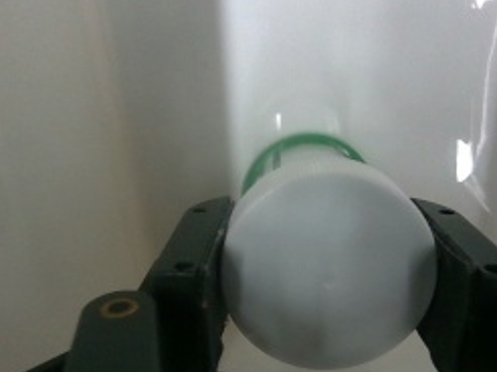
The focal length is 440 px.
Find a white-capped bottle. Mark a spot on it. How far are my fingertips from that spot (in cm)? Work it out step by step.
Where the fingertips would meet: at (308, 239), depth: about 11.2 cm
White-capped bottle: at (330, 275), depth: about 8.1 cm
Ahead = object depth - fingertip depth = 8.1 - 11.2 = -3.1 cm
Right of the fingertips: about 0.2 cm
Down from the fingertips: about 0.5 cm
Total distance = sqrt(ahead^2 + right^2 + down^2) = sqrt((-3.1)^2 + 0.2^2 + 0.5^2) = 3.1 cm
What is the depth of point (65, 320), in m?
0.162
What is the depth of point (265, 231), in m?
0.081
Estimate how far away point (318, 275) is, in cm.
8.2
